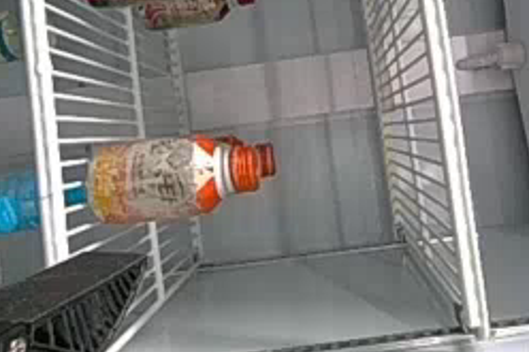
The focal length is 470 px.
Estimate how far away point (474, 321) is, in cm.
31.2
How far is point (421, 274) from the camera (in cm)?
50.4
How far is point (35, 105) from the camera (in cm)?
31.7
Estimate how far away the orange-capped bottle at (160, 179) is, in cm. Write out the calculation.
Actual size ≈ 13.3 cm
Edges: (87, 184), (260, 174)
Size in the image = √((260 − 87)² + (184 − 174)²) = 173 px
Distance = focal length × actual size / size in the image = 470 × 13.3 / 173 = 36.1 cm
